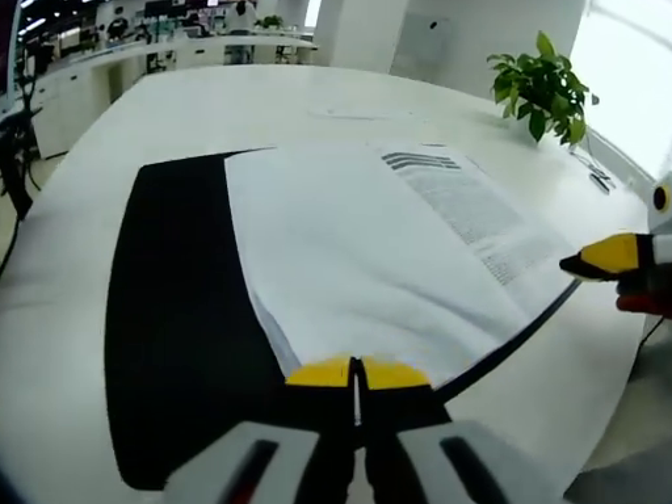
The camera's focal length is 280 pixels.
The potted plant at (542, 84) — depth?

~550 mm

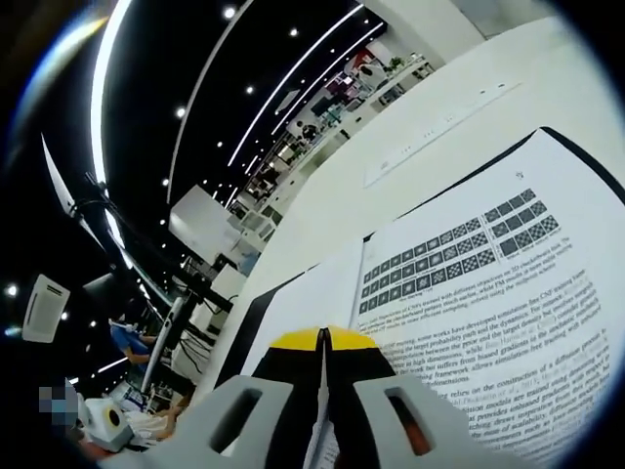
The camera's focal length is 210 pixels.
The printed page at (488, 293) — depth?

~70 mm

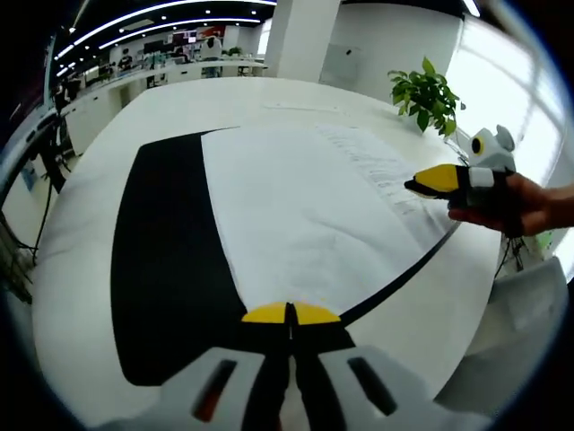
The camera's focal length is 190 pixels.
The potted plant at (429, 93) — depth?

~527 mm

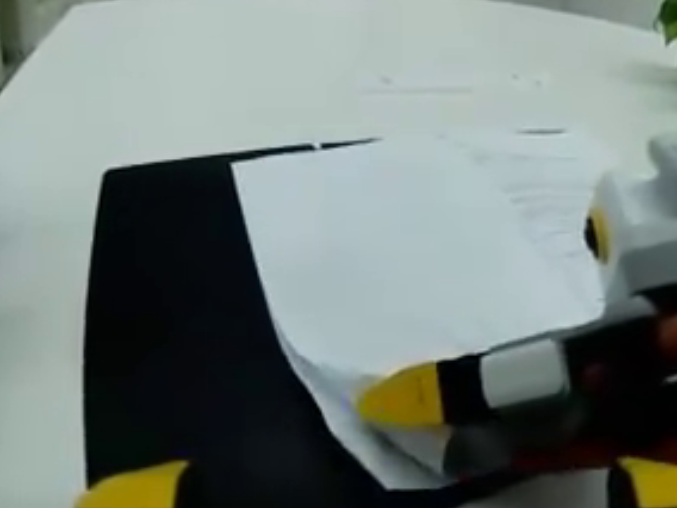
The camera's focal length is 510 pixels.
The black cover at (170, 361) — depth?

~255 mm

